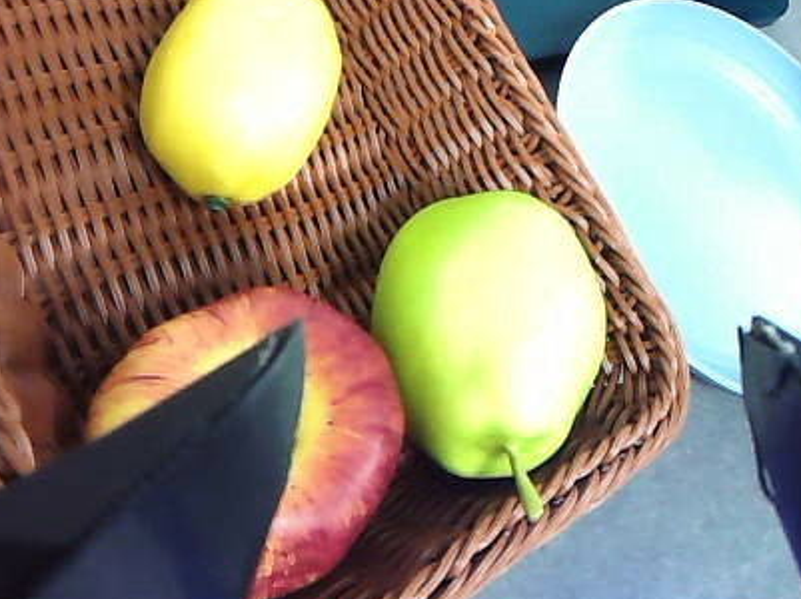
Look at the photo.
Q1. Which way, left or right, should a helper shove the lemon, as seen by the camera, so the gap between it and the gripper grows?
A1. left

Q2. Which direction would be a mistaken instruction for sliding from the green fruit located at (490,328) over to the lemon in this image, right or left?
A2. right

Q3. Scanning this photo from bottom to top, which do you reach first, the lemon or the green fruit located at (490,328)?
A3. the green fruit

